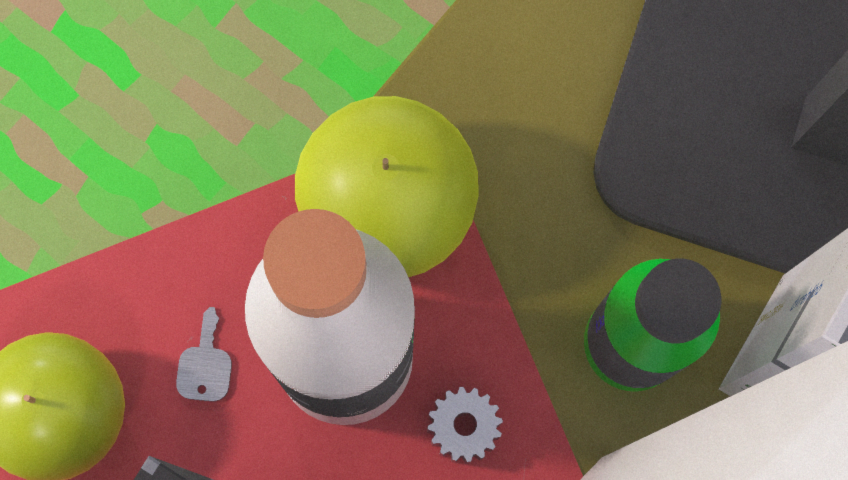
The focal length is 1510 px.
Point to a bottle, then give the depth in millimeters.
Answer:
[332,317], 465 millimeters

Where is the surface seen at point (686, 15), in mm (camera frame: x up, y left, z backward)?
(103, -121, -696)

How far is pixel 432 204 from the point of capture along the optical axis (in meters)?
0.617

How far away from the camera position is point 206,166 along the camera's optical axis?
1335 millimetres

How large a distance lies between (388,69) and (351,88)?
0.123ft

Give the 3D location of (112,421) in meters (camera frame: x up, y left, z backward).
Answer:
(-0.075, 0.129, -0.626)

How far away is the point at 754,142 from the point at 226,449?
0.273 metres

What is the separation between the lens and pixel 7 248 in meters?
1.318

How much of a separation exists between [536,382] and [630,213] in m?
0.086

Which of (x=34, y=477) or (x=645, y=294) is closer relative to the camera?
(x=645, y=294)

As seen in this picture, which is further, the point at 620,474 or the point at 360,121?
the point at 360,121

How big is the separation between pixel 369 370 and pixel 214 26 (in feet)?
2.910

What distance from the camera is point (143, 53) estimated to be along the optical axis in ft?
4.447

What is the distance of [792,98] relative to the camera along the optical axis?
68.8 centimetres

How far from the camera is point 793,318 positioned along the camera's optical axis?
1.910 feet

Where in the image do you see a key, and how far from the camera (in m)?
(205, 365), 0.666 m

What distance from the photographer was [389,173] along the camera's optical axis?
2.012 feet

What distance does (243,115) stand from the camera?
4.412ft
